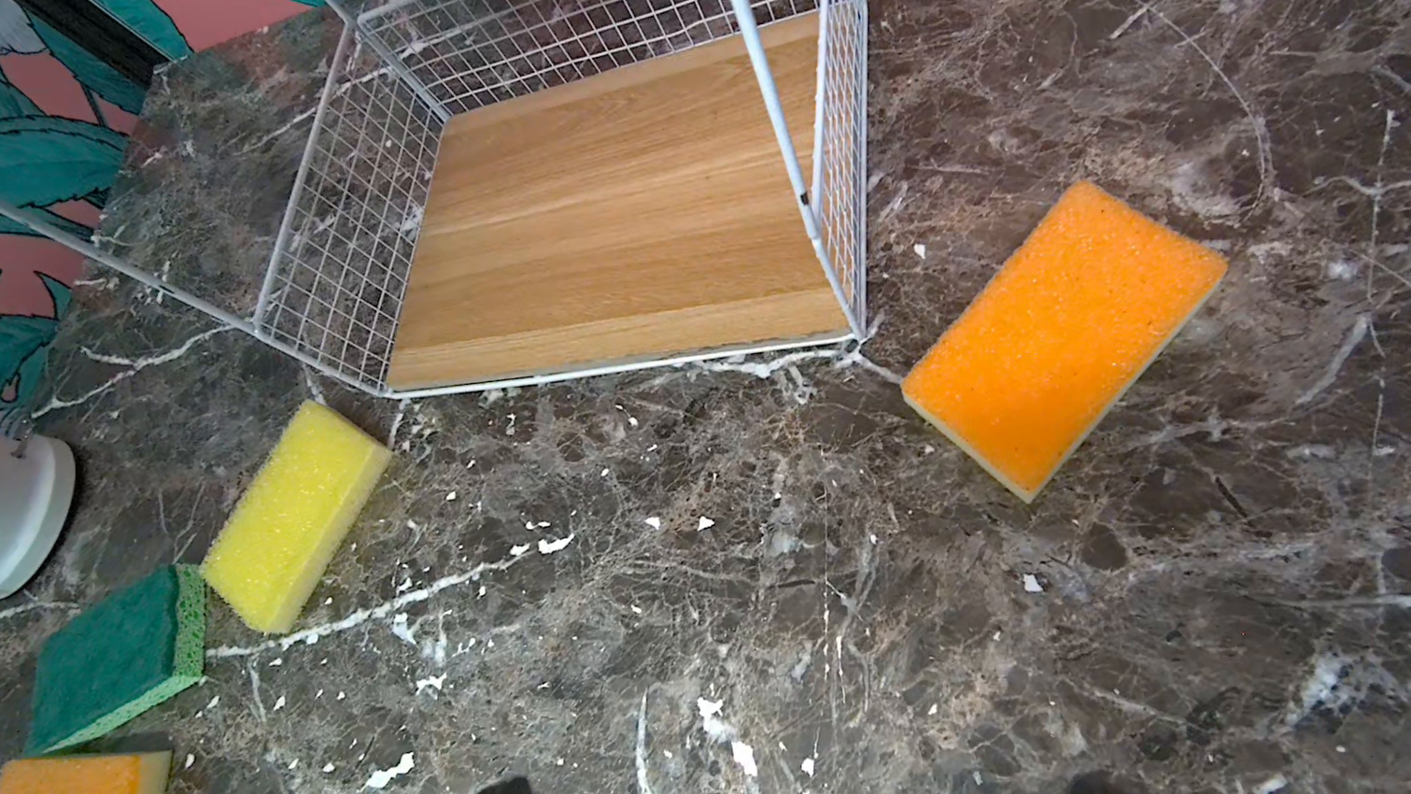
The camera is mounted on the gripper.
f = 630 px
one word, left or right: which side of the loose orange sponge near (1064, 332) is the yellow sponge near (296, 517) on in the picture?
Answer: left
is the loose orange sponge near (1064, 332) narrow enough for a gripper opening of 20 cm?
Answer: yes
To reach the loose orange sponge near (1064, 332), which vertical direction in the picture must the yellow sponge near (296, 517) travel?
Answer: up
